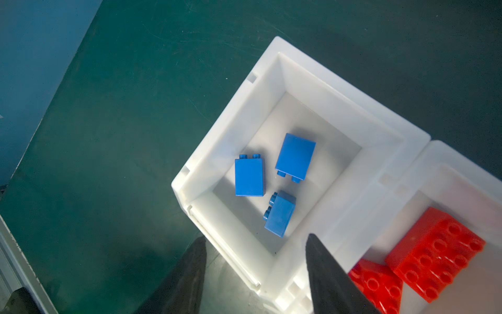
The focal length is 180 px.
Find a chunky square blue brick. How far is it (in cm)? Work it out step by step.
Position in the image: (297, 151)
Opposite edges: (289, 174), (301, 137)
Span in the image = sqrt((301 - 289)^2 + (174 - 137)^2) = 39 px
Real span ≈ 3.8 cm
Distance from the camera = focal length * real span / span in the image = 180 * 3.8 / 39 = 17.5 cm
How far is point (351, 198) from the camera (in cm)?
12.3
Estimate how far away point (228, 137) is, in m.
0.154
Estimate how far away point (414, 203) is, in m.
0.169
